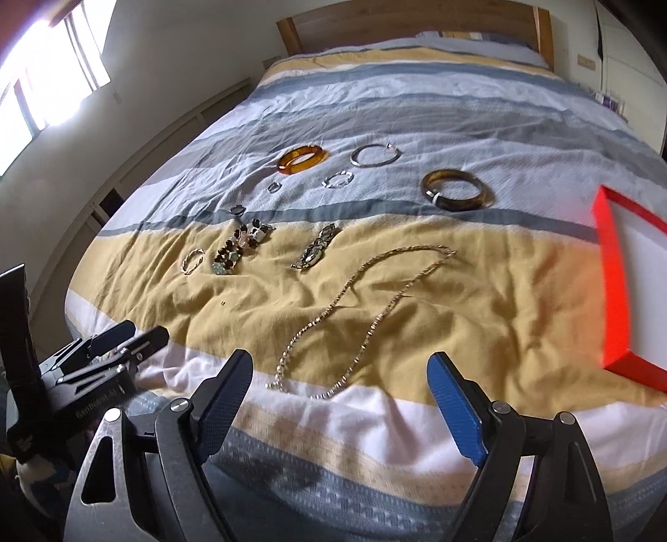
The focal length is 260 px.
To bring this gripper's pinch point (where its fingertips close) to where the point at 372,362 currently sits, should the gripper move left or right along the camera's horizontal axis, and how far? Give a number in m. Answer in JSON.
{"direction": "right", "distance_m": 0.021}

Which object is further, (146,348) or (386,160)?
(386,160)

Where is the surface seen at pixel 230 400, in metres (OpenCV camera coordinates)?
(-0.041, 0.044, 0.084)

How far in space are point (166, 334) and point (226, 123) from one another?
916 mm

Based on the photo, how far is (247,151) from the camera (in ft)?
1.494

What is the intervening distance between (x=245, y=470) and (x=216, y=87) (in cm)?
212.4

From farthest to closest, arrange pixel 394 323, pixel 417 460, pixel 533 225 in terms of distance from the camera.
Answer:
pixel 533 225, pixel 394 323, pixel 417 460

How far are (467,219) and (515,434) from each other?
21.1 centimetres

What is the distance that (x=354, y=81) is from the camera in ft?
2.303

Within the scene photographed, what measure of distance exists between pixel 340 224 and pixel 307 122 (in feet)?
1.240

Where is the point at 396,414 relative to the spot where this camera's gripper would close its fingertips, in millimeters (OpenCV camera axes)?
(34, 45, 14)

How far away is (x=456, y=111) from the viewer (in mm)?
375

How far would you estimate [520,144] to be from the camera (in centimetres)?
27.5

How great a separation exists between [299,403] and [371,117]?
0.482m

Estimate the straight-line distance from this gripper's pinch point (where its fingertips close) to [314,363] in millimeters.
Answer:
55

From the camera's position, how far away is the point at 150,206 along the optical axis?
17.96 inches

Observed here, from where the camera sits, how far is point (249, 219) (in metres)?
0.310

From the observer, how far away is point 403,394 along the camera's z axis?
0.500 ft

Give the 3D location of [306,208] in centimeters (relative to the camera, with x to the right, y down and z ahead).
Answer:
(-3.9, -8.8, 29.1)

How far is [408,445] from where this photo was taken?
0.130 meters

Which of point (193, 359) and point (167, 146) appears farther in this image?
point (167, 146)

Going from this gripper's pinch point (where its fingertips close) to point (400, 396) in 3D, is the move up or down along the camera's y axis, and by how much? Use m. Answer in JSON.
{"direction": "down", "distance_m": 0.036}

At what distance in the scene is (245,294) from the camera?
22.7 cm

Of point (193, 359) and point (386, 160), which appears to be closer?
point (193, 359)

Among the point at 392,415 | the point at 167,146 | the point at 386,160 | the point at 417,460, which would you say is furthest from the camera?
the point at 167,146

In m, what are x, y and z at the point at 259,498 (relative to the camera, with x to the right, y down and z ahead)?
(-0.053, 0.143, 0.120)

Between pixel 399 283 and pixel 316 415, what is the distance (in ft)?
0.365
